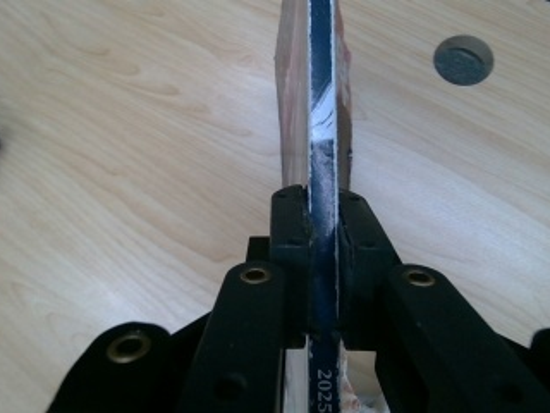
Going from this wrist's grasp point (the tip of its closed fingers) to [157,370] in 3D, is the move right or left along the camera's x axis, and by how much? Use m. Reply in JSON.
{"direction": "left", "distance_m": 0.029}

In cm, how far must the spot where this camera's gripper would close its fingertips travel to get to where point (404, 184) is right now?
21.1

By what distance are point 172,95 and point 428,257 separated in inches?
10.47

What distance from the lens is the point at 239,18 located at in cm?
36.1

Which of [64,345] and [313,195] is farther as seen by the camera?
[64,345]

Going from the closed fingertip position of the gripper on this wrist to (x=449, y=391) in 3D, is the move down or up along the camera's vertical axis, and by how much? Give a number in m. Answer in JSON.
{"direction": "down", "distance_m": 0.018}

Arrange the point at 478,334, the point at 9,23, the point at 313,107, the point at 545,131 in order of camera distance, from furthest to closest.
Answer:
the point at 9,23
the point at 545,131
the point at 313,107
the point at 478,334

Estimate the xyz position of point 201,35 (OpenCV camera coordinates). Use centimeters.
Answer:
(-7.0, -16.6, 36.3)

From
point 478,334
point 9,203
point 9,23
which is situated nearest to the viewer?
point 478,334

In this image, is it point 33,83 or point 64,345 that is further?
point 33,83

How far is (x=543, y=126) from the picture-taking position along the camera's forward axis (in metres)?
0.294

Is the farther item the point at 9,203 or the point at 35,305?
the point at 9,203

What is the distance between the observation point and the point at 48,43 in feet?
1.275

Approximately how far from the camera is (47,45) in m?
0.388

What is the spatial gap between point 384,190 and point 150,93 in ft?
0.764

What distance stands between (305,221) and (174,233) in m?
0.250

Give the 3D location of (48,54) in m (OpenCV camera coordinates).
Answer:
(-0.231, -0.156, 0.385)

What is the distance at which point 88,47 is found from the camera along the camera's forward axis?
38.0cm

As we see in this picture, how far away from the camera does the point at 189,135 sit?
33.9cm

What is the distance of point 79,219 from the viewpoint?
336 mm

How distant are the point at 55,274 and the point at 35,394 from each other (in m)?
0.096

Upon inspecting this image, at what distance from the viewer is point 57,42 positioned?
38.7 centimetres

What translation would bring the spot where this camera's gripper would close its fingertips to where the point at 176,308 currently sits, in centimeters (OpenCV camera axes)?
(-9.2, 7.6, 19.2)

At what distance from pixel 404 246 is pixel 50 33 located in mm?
409

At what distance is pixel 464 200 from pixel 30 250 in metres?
0.373

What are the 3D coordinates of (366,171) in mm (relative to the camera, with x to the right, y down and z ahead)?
(76, -29, 307)

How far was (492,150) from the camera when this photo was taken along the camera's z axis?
0.969 ft
